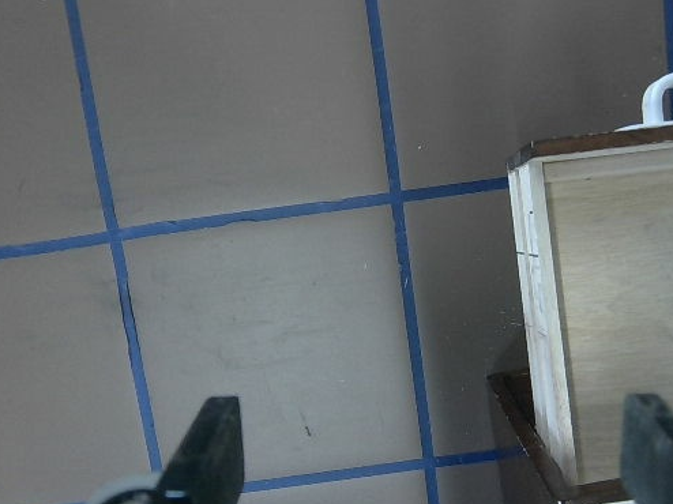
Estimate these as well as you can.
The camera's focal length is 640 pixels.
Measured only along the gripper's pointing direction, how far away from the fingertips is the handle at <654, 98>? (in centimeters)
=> In the pointing direction, the distance still to close between the jaws and the handle at <654, 98> is 24.9 cm.
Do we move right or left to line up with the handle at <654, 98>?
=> With the gripper as reference, the handle at <654, 98> sits to the right.
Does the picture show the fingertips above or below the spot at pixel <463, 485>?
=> In the picture, the fingertips are above the spot at pixel <463, 485>.
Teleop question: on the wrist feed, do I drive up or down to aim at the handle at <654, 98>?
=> In the gripper's camera frame, the direction toward the handle at <654, 98> is up.
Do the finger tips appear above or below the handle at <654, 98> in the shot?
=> In the shot, the finger tips are below the handle at <654, 98>.
